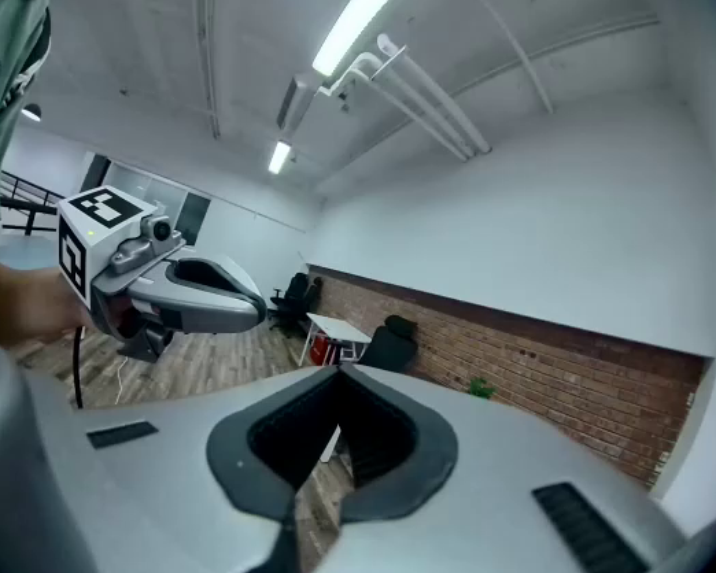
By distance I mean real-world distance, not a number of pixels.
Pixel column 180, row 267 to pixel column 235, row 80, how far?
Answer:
3.40 m
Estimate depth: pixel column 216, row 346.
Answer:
2.19 m
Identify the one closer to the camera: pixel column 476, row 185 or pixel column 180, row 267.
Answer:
Pixel column 180, row 267
